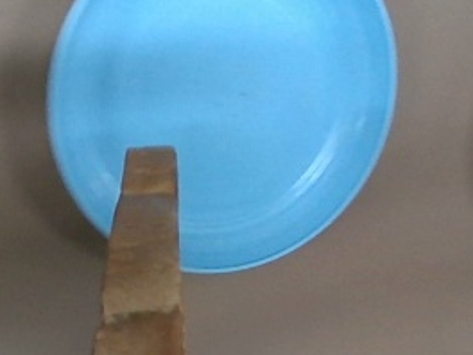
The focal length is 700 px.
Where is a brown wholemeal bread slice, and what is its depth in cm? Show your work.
Pixel: (140, 323)
Opposite edges: (99, 321), (183, 321)
Span in pixels = 183 - 99 = 84 px
Real span: about 1.5 cm
Distance from the camera = focal length * real span / span in pixels = 700 * 1.5 / 84 = 12.5 cm
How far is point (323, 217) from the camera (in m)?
0.431
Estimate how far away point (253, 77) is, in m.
0.392
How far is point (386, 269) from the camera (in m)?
0.483
